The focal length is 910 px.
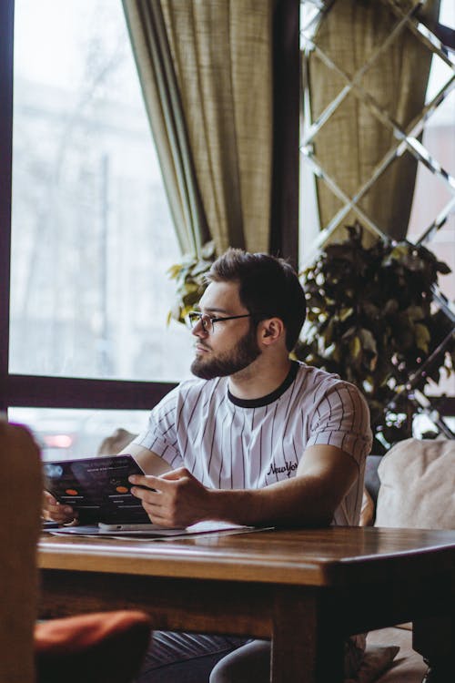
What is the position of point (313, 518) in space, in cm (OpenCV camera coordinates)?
(18, 38, 195)

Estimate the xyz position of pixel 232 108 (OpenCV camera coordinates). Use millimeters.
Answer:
(23, -1091, 4277)

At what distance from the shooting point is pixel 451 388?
5.18 meters

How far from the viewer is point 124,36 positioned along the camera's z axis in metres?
4.03

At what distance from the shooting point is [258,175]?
14.3 ft

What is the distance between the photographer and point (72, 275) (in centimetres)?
377

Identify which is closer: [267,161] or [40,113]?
[40,113]

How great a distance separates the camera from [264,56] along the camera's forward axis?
14.5ft

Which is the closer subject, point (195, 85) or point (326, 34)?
point (195, 85)

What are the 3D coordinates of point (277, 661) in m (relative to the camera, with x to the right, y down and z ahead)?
(0.07, 0.42, 1.21)

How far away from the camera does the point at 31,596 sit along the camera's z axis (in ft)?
2.68

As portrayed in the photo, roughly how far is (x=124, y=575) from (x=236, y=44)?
136 inches

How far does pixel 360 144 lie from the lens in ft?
16.1

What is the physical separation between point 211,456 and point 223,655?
483mm

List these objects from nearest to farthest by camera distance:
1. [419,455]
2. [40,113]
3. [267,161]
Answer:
[419,455]
[40,113]
[267,161]

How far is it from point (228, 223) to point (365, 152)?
114cm

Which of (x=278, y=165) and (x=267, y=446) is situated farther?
(x=278, y=165)

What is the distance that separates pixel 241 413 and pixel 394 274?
197cm

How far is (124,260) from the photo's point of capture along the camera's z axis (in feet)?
13.0

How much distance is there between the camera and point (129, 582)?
137cm

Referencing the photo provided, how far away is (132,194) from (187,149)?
31 cm

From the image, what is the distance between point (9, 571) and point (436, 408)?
426 centimetres

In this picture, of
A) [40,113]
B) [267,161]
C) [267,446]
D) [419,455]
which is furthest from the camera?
[267,161]
